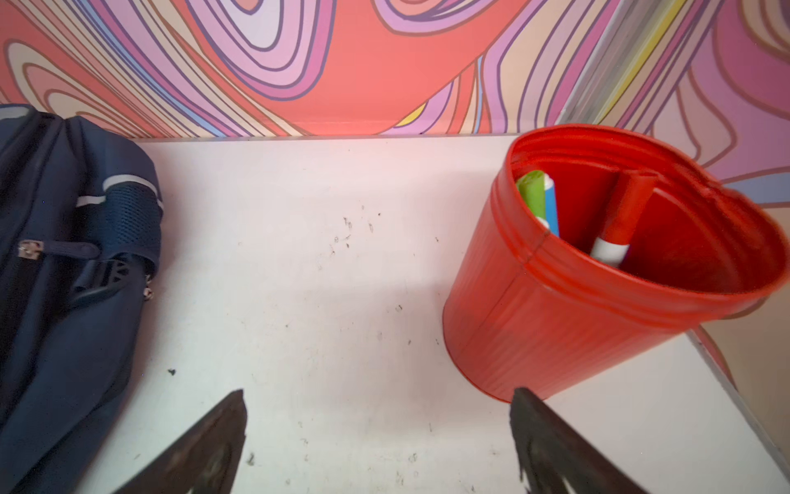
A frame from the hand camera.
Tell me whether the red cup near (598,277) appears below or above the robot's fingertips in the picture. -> above
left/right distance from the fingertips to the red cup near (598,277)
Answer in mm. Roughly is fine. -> right: 80
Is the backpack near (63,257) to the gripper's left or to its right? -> left
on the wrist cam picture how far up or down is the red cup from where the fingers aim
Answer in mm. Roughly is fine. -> up: 31
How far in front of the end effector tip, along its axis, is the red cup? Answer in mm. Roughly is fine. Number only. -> 28
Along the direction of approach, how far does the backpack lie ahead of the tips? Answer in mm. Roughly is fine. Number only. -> 116
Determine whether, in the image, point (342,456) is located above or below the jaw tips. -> below
